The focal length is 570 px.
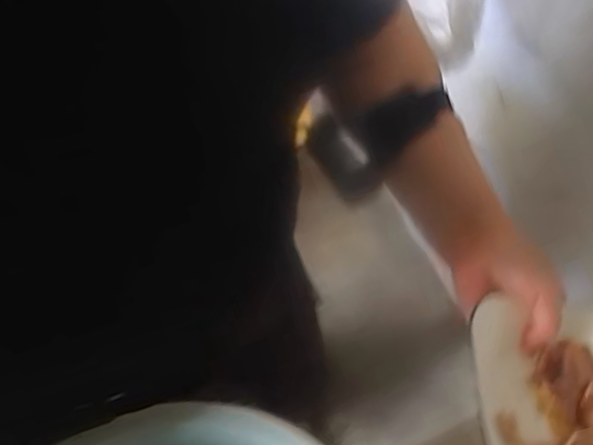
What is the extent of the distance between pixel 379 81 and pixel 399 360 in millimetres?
865

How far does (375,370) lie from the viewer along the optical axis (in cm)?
116.1

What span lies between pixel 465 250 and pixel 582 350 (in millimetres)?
117

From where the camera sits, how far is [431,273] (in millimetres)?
1244

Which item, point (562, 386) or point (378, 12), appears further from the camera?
point (378, 12)

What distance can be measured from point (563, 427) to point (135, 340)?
1.028 feet

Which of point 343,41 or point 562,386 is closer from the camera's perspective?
point 562,386

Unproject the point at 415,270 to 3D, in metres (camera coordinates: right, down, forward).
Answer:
(0.271, 0.108, 1.252)

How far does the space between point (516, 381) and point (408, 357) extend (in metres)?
0.832

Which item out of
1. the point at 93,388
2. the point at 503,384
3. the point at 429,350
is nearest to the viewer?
the point at 503,384

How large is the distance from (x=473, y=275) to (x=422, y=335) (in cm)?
82.9

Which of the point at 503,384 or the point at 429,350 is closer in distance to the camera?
the point at 503,384

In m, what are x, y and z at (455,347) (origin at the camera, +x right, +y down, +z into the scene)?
(0.345, 0.268, 1.176)

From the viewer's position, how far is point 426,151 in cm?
41.0

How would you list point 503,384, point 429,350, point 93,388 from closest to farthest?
point 503,384
point 93,388
point 429,350

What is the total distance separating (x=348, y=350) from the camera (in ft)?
3.868

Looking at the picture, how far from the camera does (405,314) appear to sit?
121.8 cm

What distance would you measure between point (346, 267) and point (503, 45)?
0.659 meters

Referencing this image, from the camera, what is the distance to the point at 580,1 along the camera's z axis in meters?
0.501

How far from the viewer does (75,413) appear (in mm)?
392

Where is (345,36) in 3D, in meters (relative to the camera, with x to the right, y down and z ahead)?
(0.039, -0.140, 0.441)

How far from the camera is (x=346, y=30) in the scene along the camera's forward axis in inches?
17.30

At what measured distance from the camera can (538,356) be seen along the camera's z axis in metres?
0.383
